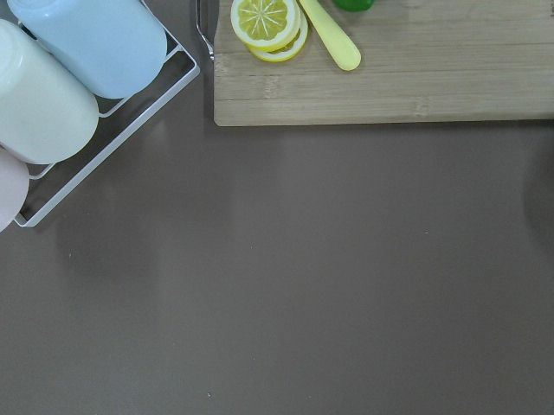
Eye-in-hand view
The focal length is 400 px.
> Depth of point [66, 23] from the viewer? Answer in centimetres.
It's about 23.3 cm away.
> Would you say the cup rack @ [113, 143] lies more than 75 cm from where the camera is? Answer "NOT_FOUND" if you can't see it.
no
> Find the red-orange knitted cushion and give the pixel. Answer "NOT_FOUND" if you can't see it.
NOT_FOUND
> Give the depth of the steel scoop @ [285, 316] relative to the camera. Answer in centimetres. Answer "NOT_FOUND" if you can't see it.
NOT_FOUND
